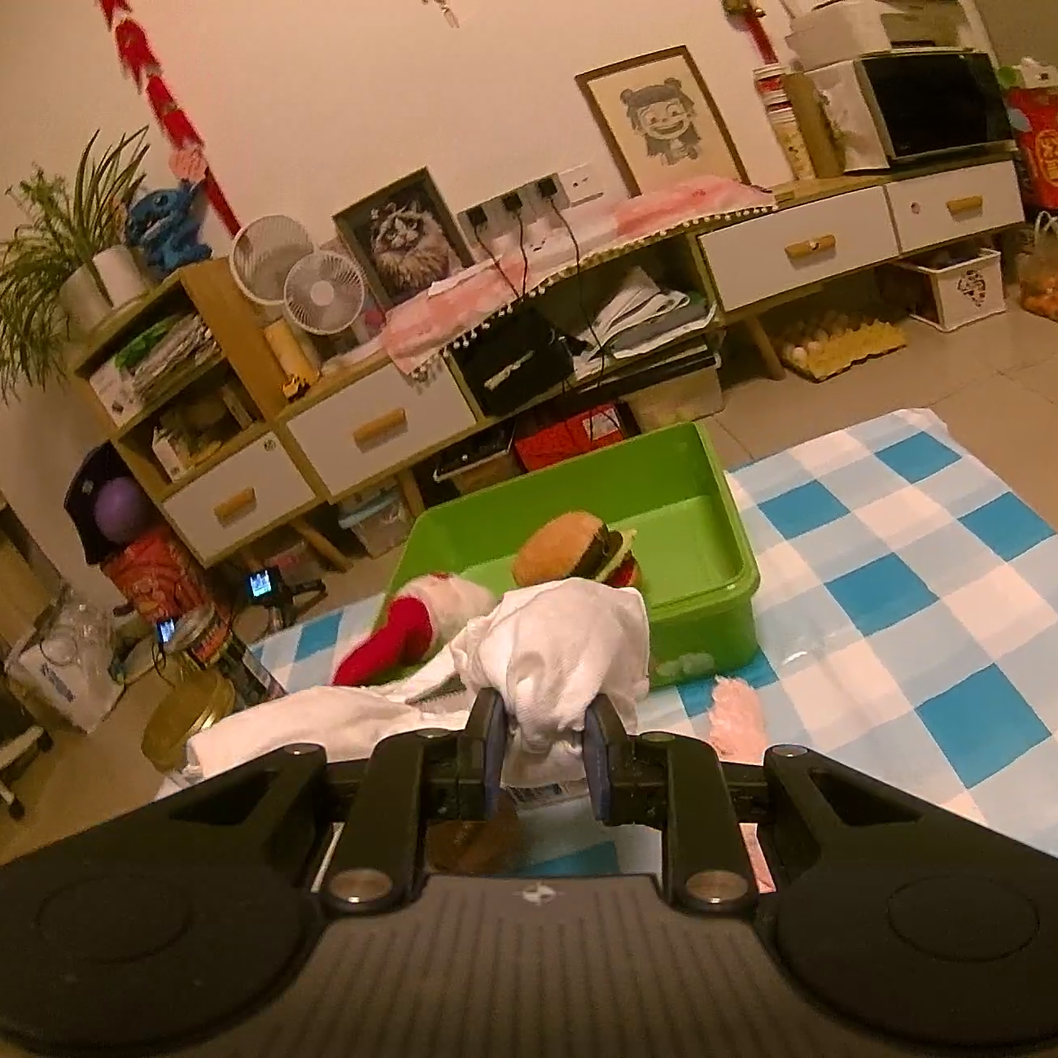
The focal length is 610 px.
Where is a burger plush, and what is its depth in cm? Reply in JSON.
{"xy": [574, 545], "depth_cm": 36.9}
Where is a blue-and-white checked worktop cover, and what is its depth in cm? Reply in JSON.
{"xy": [937, 637], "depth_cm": 27.7}
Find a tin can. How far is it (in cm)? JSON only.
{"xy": [204, 637], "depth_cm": 38.8}
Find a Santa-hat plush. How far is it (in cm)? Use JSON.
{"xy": [426, 615], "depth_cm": 35.3}
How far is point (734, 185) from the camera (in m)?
1.027
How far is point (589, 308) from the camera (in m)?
1.188
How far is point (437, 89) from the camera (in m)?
1.034
